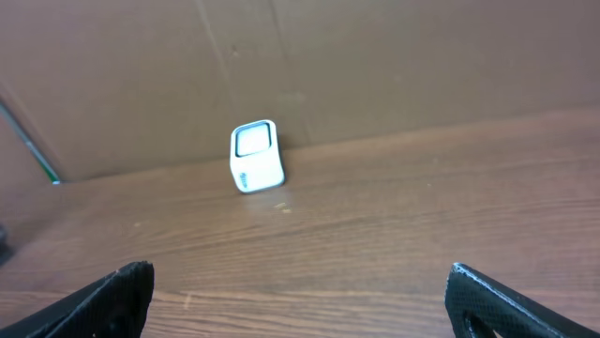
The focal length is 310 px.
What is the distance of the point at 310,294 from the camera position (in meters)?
0.340

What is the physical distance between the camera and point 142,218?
23.45 inches

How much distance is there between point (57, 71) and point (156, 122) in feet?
0.880

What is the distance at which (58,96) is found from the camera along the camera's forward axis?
776 mm

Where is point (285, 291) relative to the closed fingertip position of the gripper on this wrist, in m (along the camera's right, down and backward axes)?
(-0.013, 0.109, -0.257)

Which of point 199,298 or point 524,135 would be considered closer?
point 199,298

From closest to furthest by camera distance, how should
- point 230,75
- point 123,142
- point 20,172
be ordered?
1. point 230,75
2. point 123,142
3. point 20,172

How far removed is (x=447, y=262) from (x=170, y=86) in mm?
645

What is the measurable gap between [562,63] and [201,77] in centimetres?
67.0

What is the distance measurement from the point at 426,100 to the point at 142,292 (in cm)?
59.5

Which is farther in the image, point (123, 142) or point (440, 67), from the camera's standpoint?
point (123, 142)

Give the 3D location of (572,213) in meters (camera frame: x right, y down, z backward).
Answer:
(0.312, 0.052, -0.341)

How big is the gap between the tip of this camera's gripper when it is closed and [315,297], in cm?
26.4

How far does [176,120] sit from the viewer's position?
73.2cm

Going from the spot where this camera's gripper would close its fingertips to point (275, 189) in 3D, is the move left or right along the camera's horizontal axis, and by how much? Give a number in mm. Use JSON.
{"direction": "left", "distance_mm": 40}

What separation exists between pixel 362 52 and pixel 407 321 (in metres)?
0.453

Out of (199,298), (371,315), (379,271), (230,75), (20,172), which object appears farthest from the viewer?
(20,172)

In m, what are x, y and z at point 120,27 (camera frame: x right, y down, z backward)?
(-0.376, -0.297, -0.640)

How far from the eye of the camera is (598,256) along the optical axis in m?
0.291

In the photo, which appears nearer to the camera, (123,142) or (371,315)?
(371,315)

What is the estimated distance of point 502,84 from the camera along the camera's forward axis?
1.760ft

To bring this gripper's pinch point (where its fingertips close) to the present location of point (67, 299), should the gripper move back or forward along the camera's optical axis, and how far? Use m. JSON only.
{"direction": "back", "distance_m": 0.027}

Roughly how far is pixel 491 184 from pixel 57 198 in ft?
3.292

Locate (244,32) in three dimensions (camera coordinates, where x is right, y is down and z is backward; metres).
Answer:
(-0.103, -0.263, -0.589)

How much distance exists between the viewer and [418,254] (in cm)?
34.7

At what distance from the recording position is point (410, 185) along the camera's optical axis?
462mm

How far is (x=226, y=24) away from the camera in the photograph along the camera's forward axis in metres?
0.589
